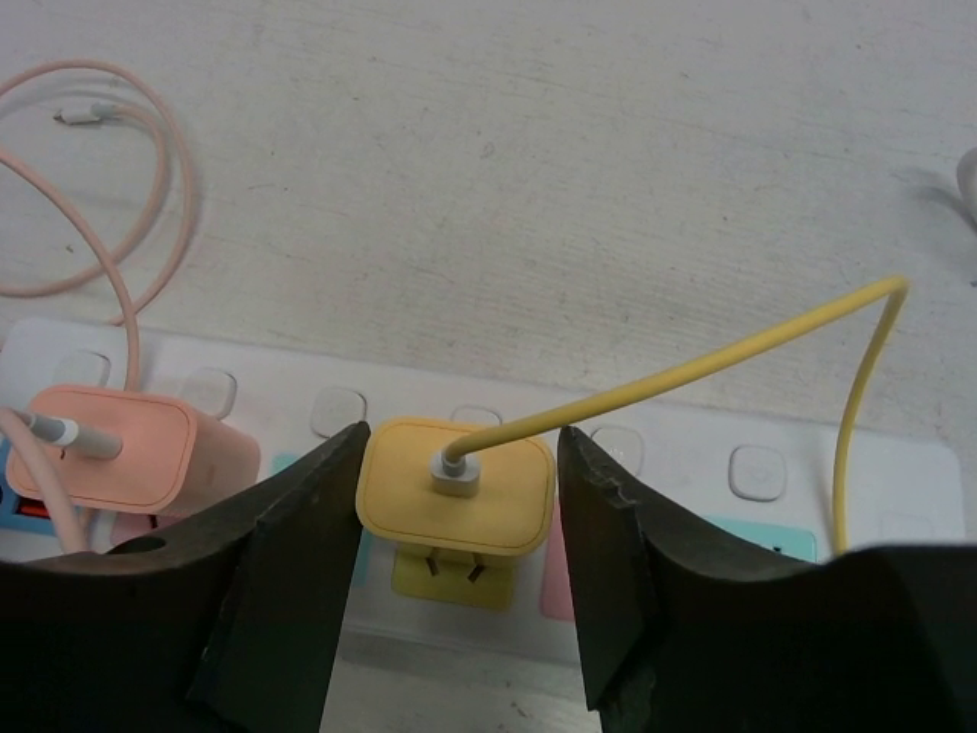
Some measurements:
Measured against the long white power strip, does the pink charger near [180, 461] sit left or right in the frame? left
If the robot picked up the pink charger, would it need to carry it left or right to reach the yellow charger plug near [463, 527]? right
